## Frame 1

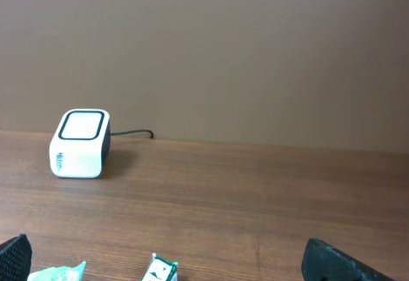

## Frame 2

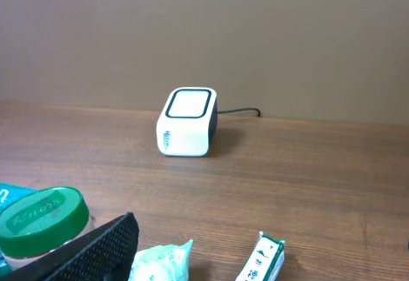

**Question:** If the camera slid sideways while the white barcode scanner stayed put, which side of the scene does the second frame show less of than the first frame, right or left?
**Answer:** right

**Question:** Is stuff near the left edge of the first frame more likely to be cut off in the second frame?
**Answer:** no

